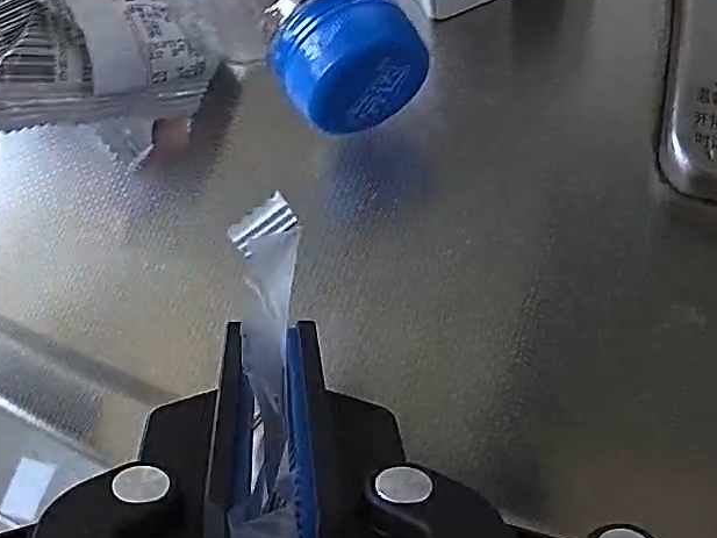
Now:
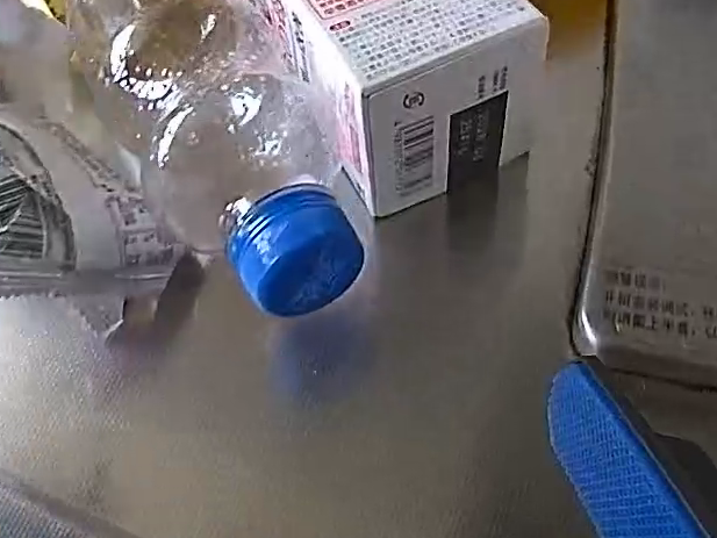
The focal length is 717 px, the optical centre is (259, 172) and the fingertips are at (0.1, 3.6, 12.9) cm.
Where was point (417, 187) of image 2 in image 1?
out of view
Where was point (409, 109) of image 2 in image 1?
out of view
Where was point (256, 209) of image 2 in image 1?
[301, 9]
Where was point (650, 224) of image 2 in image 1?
out of view
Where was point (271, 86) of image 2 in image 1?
out of view
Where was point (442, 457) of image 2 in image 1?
[516, 292]
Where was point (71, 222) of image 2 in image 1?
[87, 38]
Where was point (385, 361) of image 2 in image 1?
[452, 183]
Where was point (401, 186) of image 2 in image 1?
out of view
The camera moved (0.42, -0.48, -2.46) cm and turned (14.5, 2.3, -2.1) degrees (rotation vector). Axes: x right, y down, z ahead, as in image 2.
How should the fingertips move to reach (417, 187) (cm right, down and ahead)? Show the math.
Match in image 1: out of view, so can't triangulate
Depth: about 20.9 cm
Right of the camera = (x - centre x) * depth / focal length = (417 - 259) * 20.9 / 717 = 4.6 cm
Down from the camera = (y - centre y) * depth / focal length = (187 - 172) * 20.9 / 717 = 0.4 cm
From the fingertips = (right, down, depth) - fingertips = (4.6, 0.4, 20.9) - (0.1, 3.6, 12.9) = (4.5, -3.2, 8.0) cm
Is that point where the fingertips would close? no
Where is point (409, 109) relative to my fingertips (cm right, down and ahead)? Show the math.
Match in image 1: out of view, so can't triangulate
Depth: about 18.2 cm
Right of the camera = (x - centre x) * depth / focal length = (409 - 259) * 18.2 / 717 = 3.8 cm
Down from the camera = (y - centre y) * depth / focal length = (109 - 172) * 18.2 / 717 = -1.6 cm
From the fingertips = (right, down, depth) - fingertips = (3.8, -1.6, 18.2) - (0.1, 3.6, 12.9) = (3.7, -5.2, 5.3) cm
Is that point where the fingertips would close? no
